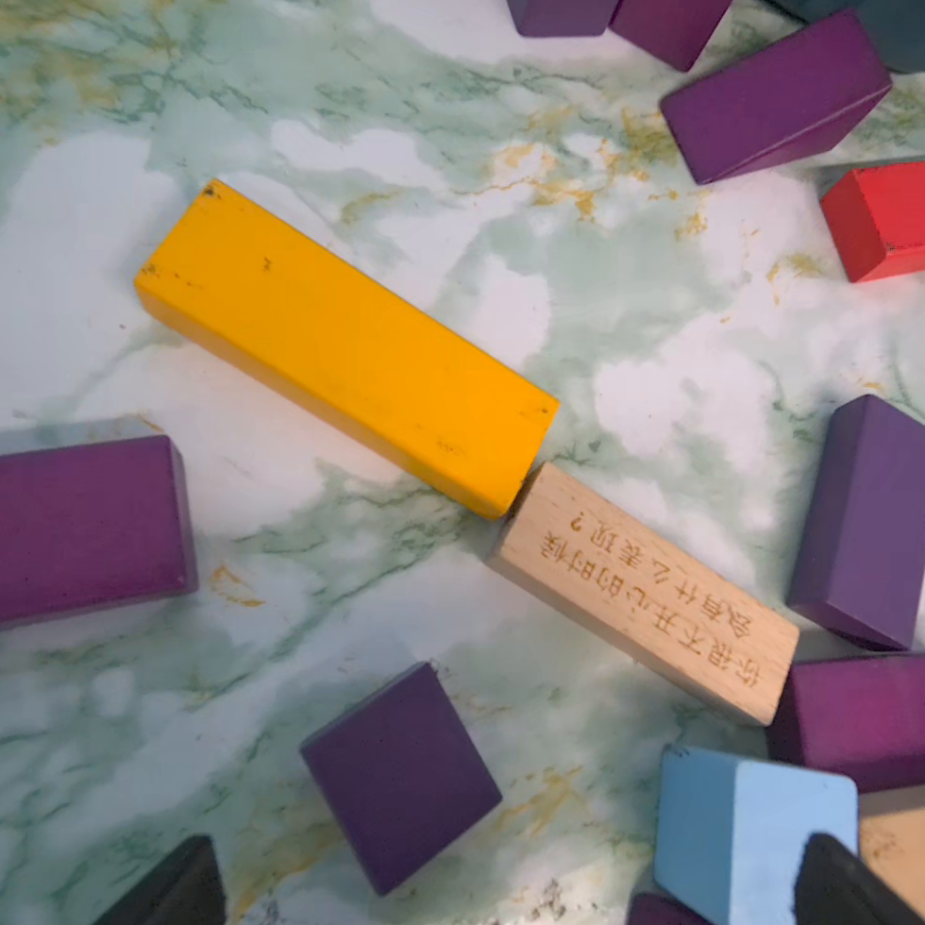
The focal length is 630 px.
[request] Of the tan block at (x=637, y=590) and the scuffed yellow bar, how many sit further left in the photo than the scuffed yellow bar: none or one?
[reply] none
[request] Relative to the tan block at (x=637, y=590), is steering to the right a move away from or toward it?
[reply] toward
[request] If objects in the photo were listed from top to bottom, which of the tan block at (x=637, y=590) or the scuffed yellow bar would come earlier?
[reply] the scuffed yellow bar
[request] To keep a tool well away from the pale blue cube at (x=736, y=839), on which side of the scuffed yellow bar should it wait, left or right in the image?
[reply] left
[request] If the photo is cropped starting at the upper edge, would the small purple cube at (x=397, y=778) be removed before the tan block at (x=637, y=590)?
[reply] no
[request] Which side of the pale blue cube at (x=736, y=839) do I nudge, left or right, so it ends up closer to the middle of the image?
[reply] right
